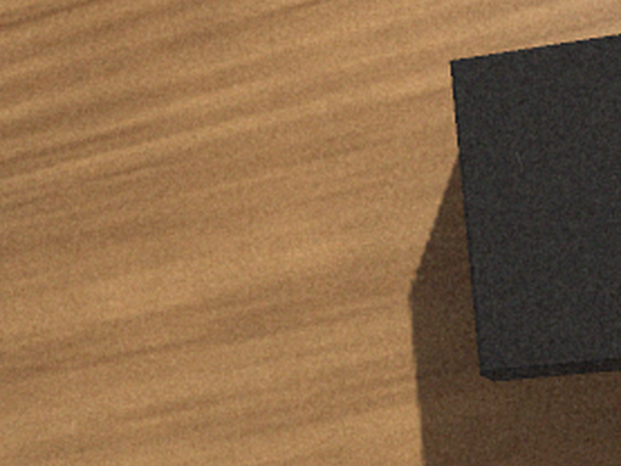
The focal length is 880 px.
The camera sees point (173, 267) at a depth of 20.8 cm.
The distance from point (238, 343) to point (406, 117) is 6.4 cm.
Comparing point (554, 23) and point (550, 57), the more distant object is point (554, 23).
